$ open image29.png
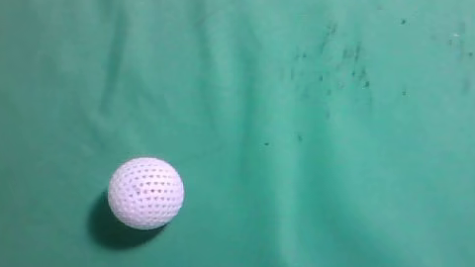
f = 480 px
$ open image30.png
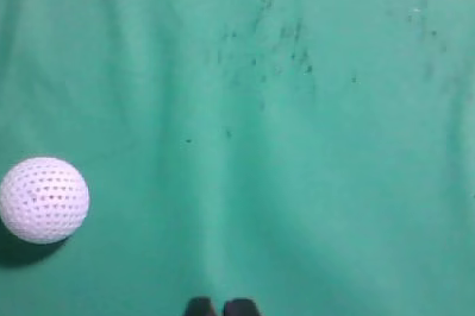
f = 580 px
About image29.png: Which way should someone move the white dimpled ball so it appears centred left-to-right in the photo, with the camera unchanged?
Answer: Right.
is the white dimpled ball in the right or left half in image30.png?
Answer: Left.
